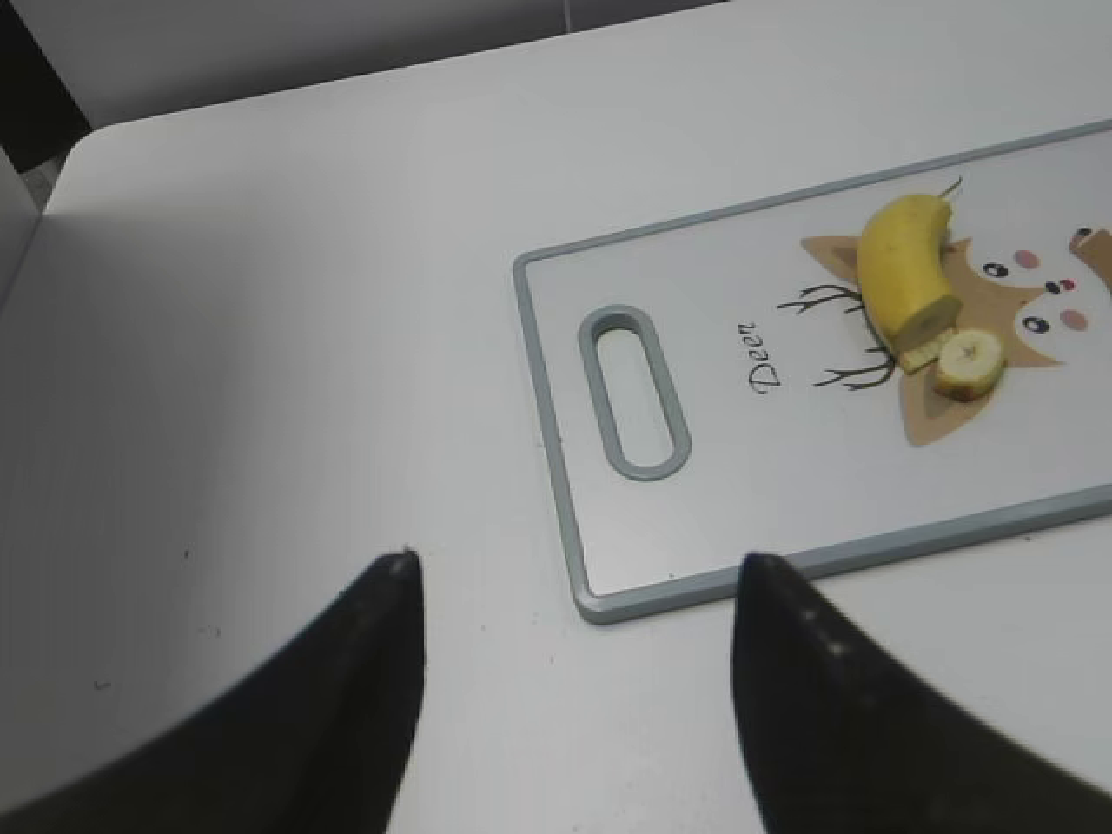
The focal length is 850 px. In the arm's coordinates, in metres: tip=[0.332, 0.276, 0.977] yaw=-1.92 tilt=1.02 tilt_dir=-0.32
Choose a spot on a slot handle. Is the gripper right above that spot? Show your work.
Slot handle: pixel (636, 393)
Spot straight below the gripper: below the picture
Gap right in the picture: about 0.024 m
Gap up in the picture: about 0.202 m
Picture right, in the arm's axes = (cos(yaw), sin(yaw)) = (cos(-1.92), sin(-1.92)) = (-0.342, -0.940)
Picture up, in the arm's axes = (-sin(yaw), cos(yaw)) = (0.940, -0.342)
Move = gap right * picture right + gap up * picture up = 0.024 * (-0.342, -0.940) + 0.202 * (0.940, -0.342) = (0.182, -0.092) m
Goal = tip + move = (0.332, 0.276) + (0.182, -0.092) = (0.514, 0.184) m
Distance to move = sqrt(0.182^2 + (-0.092)^2) = 0.204 m
Lined up (within 0.02 m)? 0.204 >= 0.02, so no
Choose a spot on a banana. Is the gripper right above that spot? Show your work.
Banana: pixel (914, 271)
Spot straight below the gripper: below the picture
Gap right in the picture: about 0.150 m
Gap up in the picture: about 0.238 m
Picture right, in the arm's axes = (cos(yaw), sin(yaw)) = (cos(-1.92), sin(-1.92)) = (-0.342, -0.940)
Picture up, in the arm's axes = (-sin(yaw), cos(yaw)) = (0.940, -0.342)
Move = gap right * picture right + gap up * picture up = 0.150 * (-0.342, -0.940) + 0.238 * (0.940, -0.342) = (0.172, -0.222) m
Goal = tip + move = (0.332, 0.276) + (0.172, -0.222) = (0.504, 0.054) m
Distance to move = sqrt(0.172^2 + (-0.222)^2) = 0.281 m
Lined up (within 0.02 m)? 0.281 >= 0.02, so no
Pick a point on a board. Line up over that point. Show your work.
Board: pixel (781, 469)
Spot straight below the gripper: below the picture
Gap right in the picture: about 0.084 m
Gap up in the picture: about 0.153 m
Picture right, in the arm's axes = (cos(yaw), sin(yaw)) = (cos(-1.92), sin(-1.92)) = (-0.342, -0.940)
Picture up, in the arm's axes = (-sin(yaw), cos(yaw)) = (0.940, -0.342)
Move = gap right * picture right + gap up * picture up = 0.084 * (-0.342, -0.940) + 0.153 * (0.940, -0.342) = (0.115, -0.131) m
Goal = tip + move = (0.332, 0.276) + (0.115, -0.131) = (0.447, 0.145) m
Distance to move = sqrt(0.115^2 + (-0.131)^2) = 0.174 m
Lined up already (within 0.02 m)? 0.174 >= 0.02, so no
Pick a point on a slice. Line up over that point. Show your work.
Slice: pixel (966, 364)
Spot straight below the gripper: below the picture
Gap right in the picture: about 0.166 m
Gap up in the picture: about 0.195 m
Picture right, in the arm's axes = (cos(yaw), sin(yaw)) = (cos(-1.92), sin(-1.92)) = (-0.342, -0.940)
Picture up, in the arm's axes = (-sin(yaw), cos(yaw)) = (0.940, -0.342)
Move = gap right * picture right + gap up * picture up = 0.166 * (-0.342, -0.940) + 0.195 * (0.940, -0.342) = (0.127, -0.223) m
Goal = tip + move = (0.332, 0.276) + (0.127, -0.223) = (0.459, 0.053) m
Distance to move = sqrt(0.127^2 + (-0.223)^2) = 0.257 m
Lined up already (within 0.02 m)? 0.257 >= 0.02, so no
